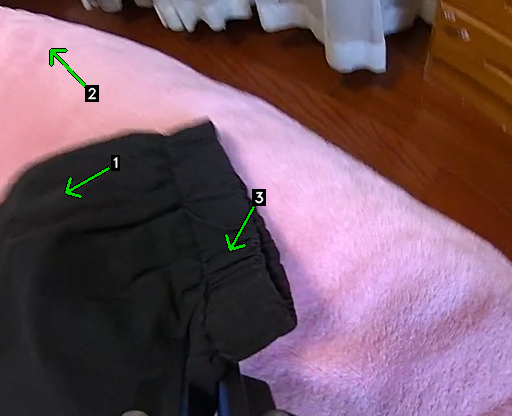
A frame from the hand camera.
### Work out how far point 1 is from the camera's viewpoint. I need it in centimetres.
12.5 cm

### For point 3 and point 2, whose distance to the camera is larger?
Point 2

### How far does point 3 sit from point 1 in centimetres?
6.7 cm

